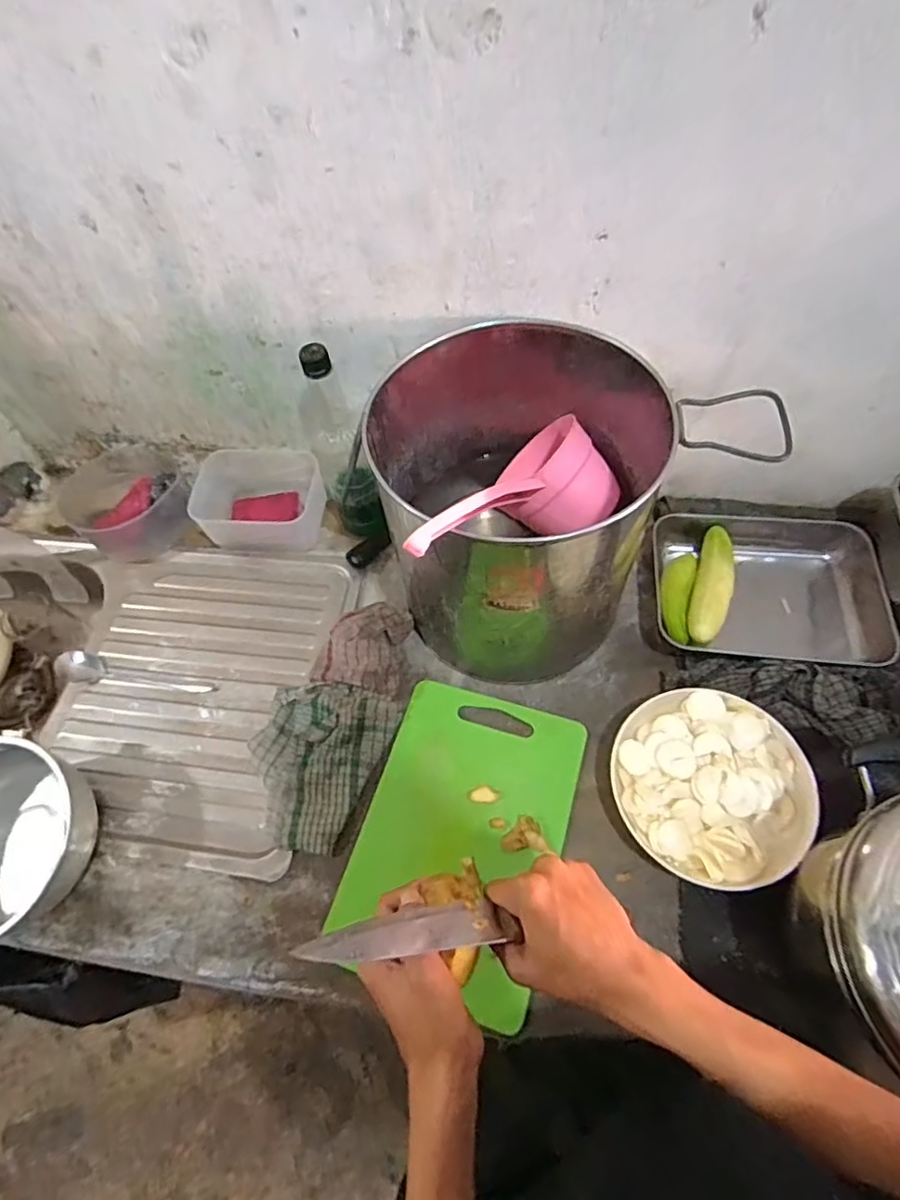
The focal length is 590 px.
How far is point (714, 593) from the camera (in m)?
0.673
